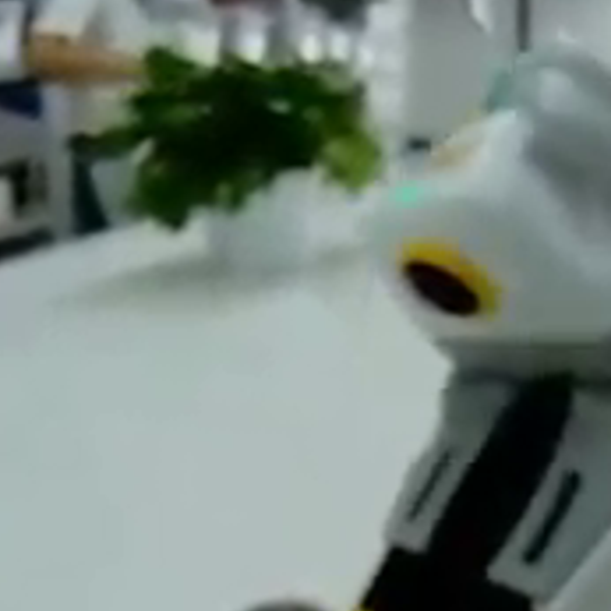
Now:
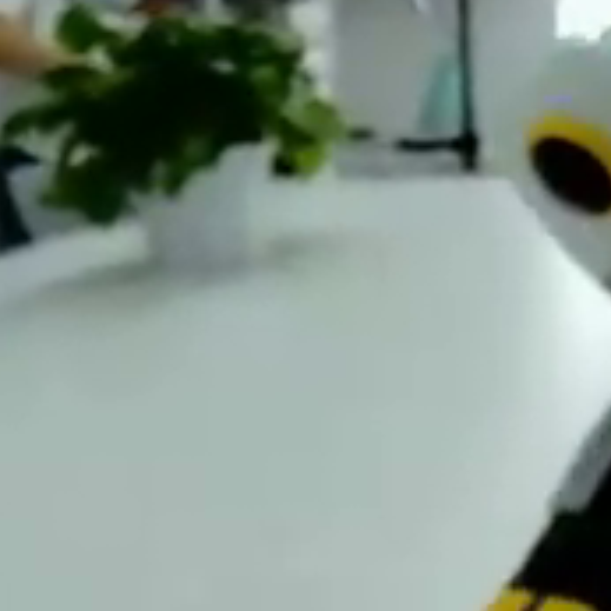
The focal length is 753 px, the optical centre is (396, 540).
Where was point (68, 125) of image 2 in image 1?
[144, 145]
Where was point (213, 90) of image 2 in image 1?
[269, 126]
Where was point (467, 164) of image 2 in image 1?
hidden
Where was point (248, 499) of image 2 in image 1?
[256, 451]
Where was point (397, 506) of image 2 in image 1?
[350, 461]
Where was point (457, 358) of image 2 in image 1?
[431, 364]
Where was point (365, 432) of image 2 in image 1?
[345, 413]
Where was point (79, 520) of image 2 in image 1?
[144, 457]
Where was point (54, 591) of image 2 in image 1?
[125, 496]
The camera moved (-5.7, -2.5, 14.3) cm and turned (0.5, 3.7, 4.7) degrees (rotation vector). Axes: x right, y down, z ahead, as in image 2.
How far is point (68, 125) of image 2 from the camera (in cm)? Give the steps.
Same point in image 1: (144, 145)
Lens distortion: too large to triangulate
Estimated depth ≈ 61.4 cm
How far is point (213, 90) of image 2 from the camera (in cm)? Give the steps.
Same point in image 1: (269, 126)
Lens distortion: too large to triangulate
Estimated depth ≈ 60.2 cm
